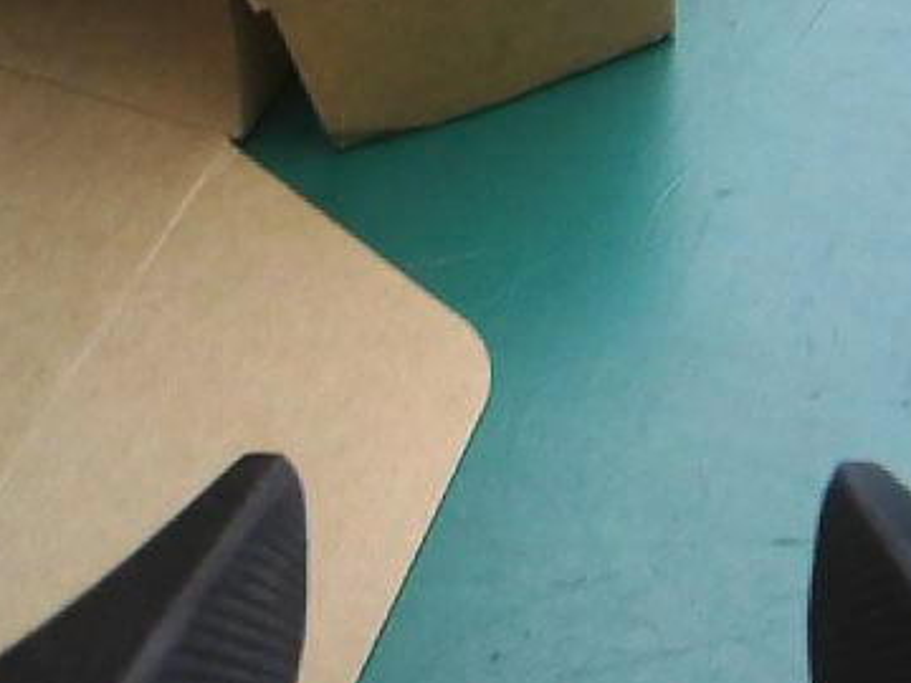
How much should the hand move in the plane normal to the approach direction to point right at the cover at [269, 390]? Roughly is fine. 7 cm left, 7 cm down
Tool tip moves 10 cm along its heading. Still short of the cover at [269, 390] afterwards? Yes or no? Yes
